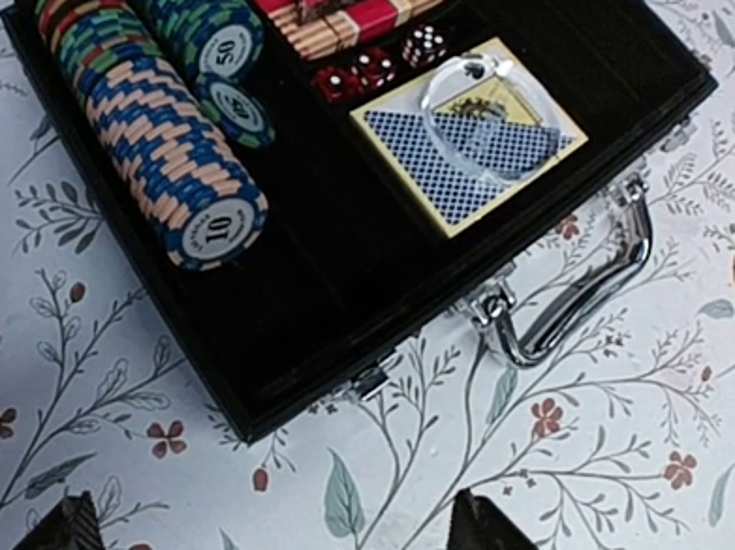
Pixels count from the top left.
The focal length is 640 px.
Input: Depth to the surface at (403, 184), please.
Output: 24.3cm
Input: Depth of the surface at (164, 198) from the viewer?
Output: 20.2cm
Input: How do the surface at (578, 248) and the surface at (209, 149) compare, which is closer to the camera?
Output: the surface at (209, 149)
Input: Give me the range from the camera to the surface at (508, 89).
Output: 26.6cm
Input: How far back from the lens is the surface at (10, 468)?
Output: 19.6cm
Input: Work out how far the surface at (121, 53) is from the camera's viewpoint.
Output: 21.2cm
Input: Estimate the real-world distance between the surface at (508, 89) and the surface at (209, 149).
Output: 13.4cm
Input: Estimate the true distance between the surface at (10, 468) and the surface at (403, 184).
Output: 18.0cm
